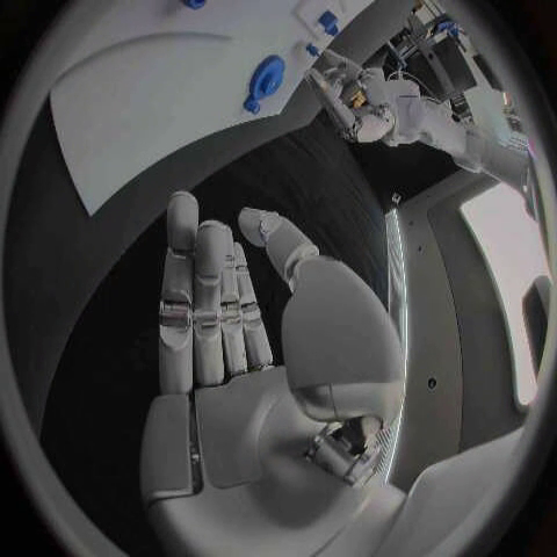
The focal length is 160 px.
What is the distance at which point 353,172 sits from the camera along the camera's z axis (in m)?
1.921

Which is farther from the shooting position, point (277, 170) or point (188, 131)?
point (277, 170)

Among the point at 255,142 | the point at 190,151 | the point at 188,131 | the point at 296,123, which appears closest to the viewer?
the point at 188,131

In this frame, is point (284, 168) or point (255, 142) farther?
point (284, 168)

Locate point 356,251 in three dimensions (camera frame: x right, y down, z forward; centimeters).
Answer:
(83.8, -22.0, 144.4)

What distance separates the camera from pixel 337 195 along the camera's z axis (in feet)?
4.700

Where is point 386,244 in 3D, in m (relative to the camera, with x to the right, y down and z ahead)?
(1.990, -0.481, 2.309)

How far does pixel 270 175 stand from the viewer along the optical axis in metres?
0.946

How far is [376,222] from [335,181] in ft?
3.722

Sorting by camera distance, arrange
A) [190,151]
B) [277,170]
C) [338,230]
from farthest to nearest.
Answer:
[338,230]
[277,170]
[190,151]

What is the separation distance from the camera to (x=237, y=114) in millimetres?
188

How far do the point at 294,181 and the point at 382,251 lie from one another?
178.0cm

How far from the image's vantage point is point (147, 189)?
15.5cm

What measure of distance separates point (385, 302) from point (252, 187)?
1946 mm

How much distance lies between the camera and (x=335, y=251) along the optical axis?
3.960 feet

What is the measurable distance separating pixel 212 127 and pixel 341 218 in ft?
4.749

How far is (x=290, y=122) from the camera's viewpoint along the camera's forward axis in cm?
42.6

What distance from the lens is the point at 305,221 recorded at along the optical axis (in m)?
1.052

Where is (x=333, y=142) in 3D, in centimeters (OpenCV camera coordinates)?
(83.3, -152.2, 177.8)

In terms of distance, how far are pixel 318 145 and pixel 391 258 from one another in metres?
1.852

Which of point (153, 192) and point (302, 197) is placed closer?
point (153, 192)

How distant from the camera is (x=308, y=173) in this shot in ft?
3.951

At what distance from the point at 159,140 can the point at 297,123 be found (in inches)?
22.02
